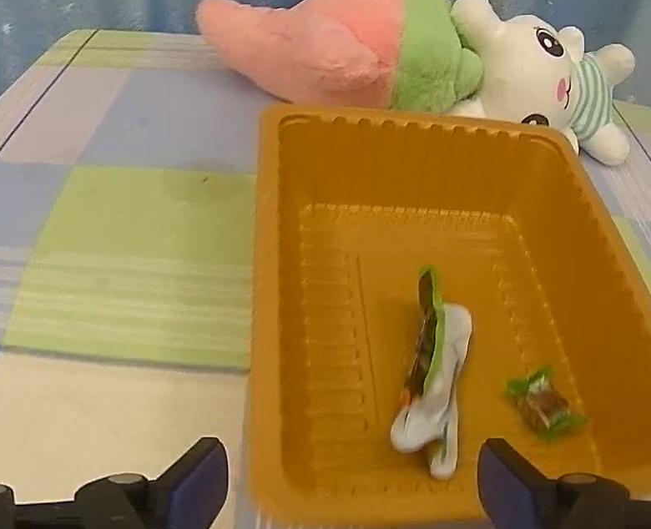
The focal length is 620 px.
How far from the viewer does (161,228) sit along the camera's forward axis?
0.409 meters

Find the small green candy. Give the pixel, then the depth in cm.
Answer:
[544,412], 31.5 cm

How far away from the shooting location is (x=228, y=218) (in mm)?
424

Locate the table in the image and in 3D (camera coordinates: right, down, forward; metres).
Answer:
(103, 237), at (-0.148, -0.019, 0.397)

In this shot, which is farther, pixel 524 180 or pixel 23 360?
pixel 524 180

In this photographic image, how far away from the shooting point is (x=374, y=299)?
0.376 metres

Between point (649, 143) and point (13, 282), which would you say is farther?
point (649, 143)

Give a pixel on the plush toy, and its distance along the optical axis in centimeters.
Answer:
(421, 46), 44.4 centimeters

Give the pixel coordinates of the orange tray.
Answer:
(638, 305)

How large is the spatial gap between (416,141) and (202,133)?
0.607ft

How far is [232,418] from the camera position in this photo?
314 mm

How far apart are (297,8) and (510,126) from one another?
20.1cm

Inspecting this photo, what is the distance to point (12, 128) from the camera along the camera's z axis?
483 millimetres

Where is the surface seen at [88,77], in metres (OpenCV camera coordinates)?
(-0.230, -0.183, 0.557)

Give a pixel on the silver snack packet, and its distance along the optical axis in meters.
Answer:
[431,387], 0.304 meters

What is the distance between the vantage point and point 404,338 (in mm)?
358

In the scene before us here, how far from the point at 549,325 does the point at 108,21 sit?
0.606m

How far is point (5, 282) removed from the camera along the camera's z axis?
1.183 ft

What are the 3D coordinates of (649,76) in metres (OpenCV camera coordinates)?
(0.397, -0.239, 0.674)

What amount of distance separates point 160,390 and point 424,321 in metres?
0.146

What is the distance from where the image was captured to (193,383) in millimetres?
326
